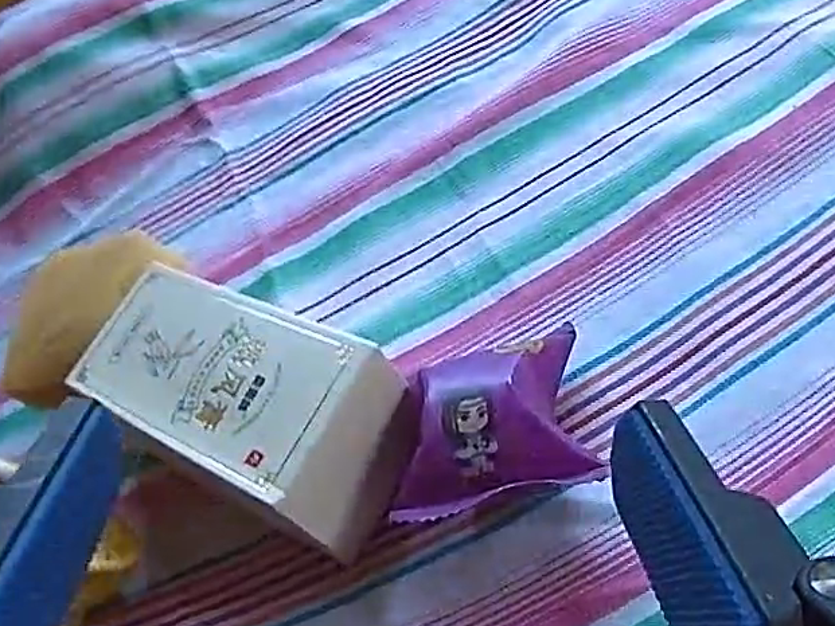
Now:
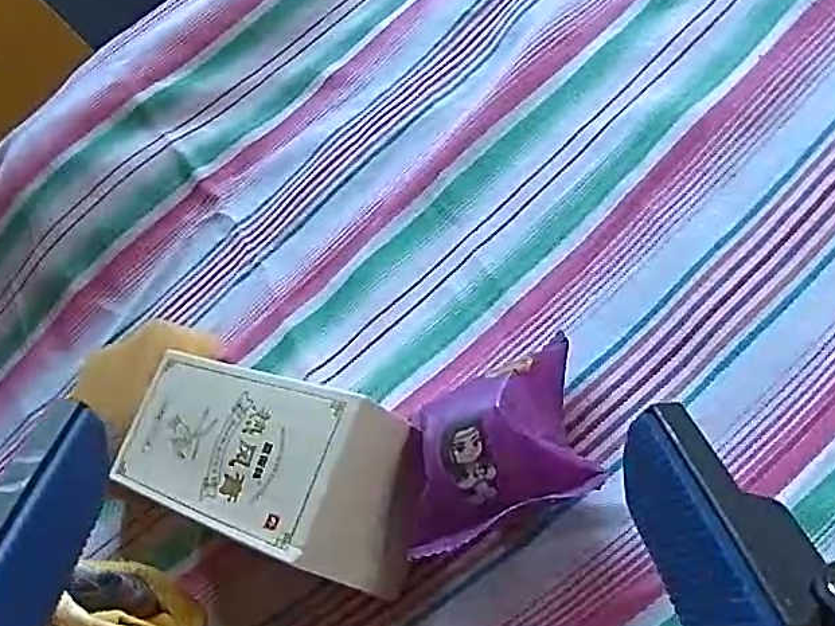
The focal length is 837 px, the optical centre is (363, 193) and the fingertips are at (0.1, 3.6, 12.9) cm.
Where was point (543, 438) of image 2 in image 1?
[548, 422]
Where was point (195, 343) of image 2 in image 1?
[175, 261]
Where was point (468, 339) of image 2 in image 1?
[464, 313]
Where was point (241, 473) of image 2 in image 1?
[224, 402]
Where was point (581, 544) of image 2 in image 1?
[558, 536]
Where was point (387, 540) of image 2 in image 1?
[360, 500]
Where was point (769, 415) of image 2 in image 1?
[762, 442]
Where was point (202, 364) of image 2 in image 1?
[191, 282]
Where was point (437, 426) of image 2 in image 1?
[440, 391]
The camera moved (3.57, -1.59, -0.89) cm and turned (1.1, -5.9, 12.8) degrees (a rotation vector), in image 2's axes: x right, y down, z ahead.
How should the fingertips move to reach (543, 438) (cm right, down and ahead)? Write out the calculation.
Match in image 1: (548, 422)
Lens distortion: small
With the camera's turn undone = (548, 422) rotated by (-1.1, 5.9, -12.8) degrees = (692, 389)
Parallax in x = 692 - 543 = 149 px
Pixels from centre = 692 - 363 = 329 px
Depth = (focal length * move right - pixels from centre * move ahead) / parallax = (837 * 3.57 - 329 * (-0.89)) / 149 = (2988.09 - (-292.81)) / 149 = 3280.9 / 149 = 22.0 cm
Right of the camera ≈ 4.9 cm
Down from the camera ≈ 6.8 cm
From the fingertips = (right, down, depth) - fingertips = (4.9, 6.8, 22.0) - (0.1, 3.6, 12.9) = (4.8, 3.2, 9.1) cm
Would the fingertips close on that exact spot? no
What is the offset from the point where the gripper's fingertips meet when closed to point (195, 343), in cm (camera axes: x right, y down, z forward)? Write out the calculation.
Match in image 1: (175, 261)
Lens distortion: small
With the camera's turn undone = (175, 261) rotated by (-1.1, 5.9, -12.8) degrees = (284, 306)
Parallax in x = 284 - 195 = 89 px
Pixels from centre = 284 - 363 = -79 px
Depth = (focal length * move right - pixels from centre * move ahead) / parallax = (837 * 3.57 - (-79) * (-0.89)) / 89 = (2988.09 - 70.31) / 89 = 2917.78 / 89 = 32.8 cm
Right of the camera ≈ -6.7 cm
Down from the camera ≈ 6.0 cm
From the fingertips = (right, down, depth) - fingertips = (-6.7, 6.0, 32.8) - (0.1, 3.6, 12.9) = (-6.8, 2.4, 19.9) cm
Would the fingertips close on that exact spot? no
